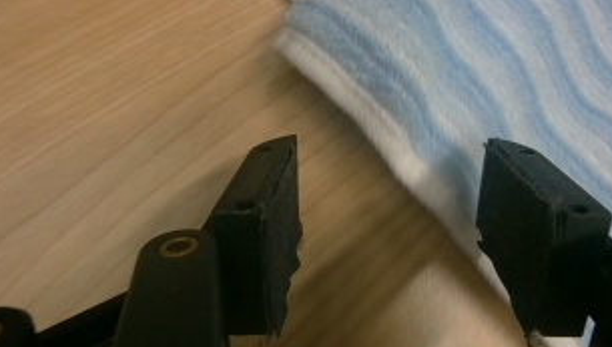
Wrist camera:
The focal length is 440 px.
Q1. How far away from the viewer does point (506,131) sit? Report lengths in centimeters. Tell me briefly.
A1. The estimated depth of point (506,131) from the camera is 12.6 cm.

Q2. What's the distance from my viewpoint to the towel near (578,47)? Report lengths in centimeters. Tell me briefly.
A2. The estimated depth of the towel near (578,47) from the camera is 13.6 cm.

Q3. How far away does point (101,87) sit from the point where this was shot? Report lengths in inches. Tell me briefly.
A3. Relative to the camera, point (101,87) sits at a depth of 4.9 in.

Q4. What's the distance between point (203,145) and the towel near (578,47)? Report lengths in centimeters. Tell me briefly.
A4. The distance from point (203,145) to the towel near (578,47) is 12.5 cm.

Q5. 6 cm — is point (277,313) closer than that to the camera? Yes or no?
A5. No

